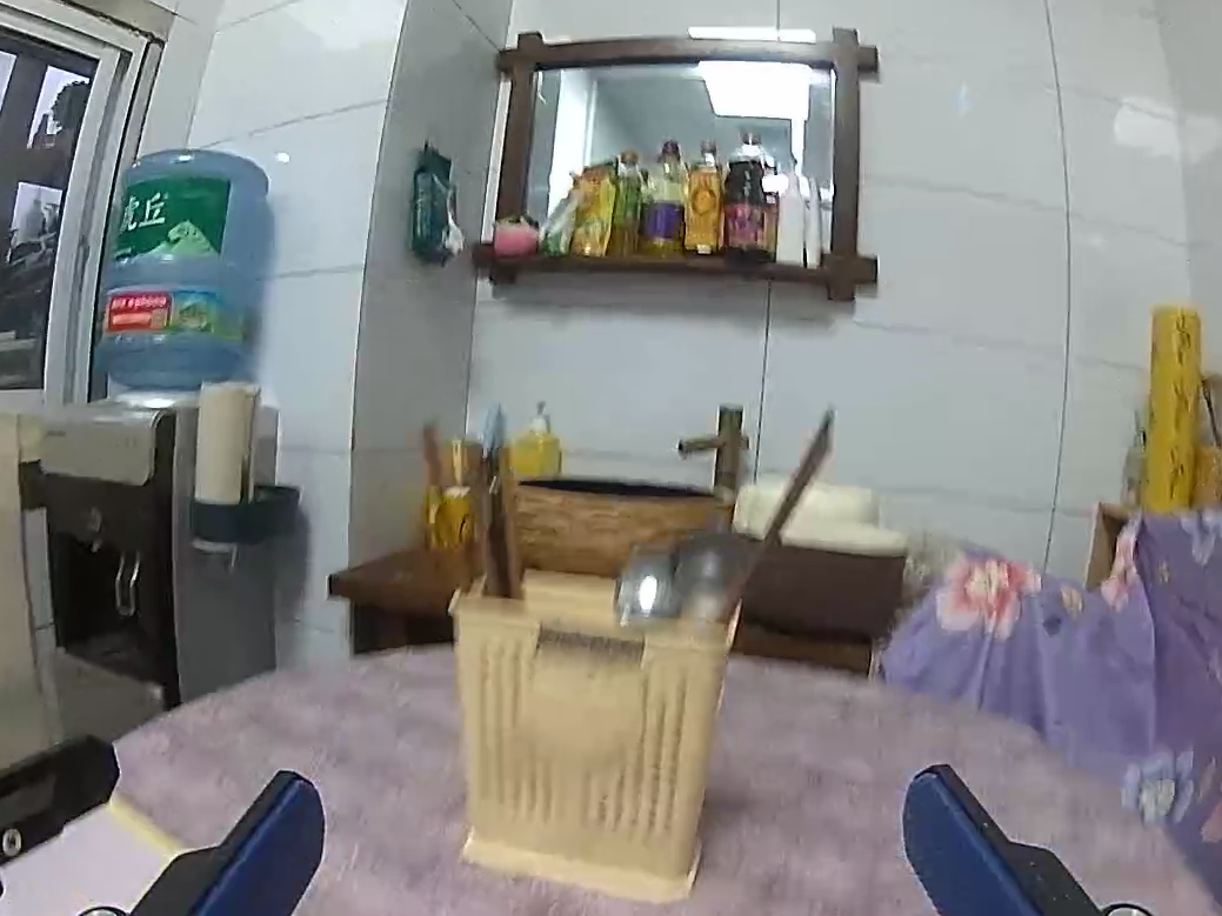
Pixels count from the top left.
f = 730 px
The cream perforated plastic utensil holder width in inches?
5.1
